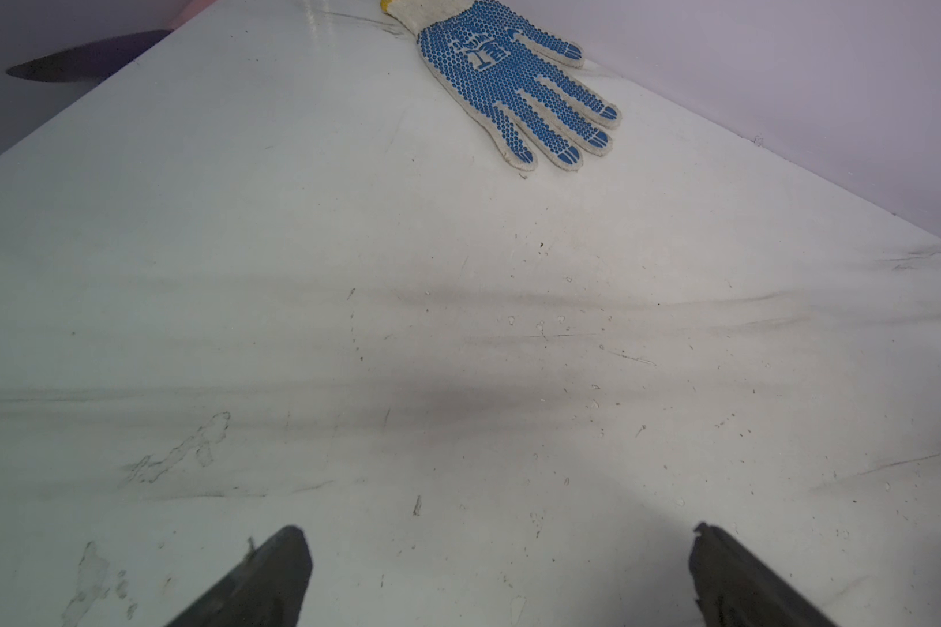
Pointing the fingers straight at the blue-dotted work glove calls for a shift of 2.2 centimeters to the left and 14.0 centimeters up.
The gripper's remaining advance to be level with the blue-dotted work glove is 34.6 centimeters.
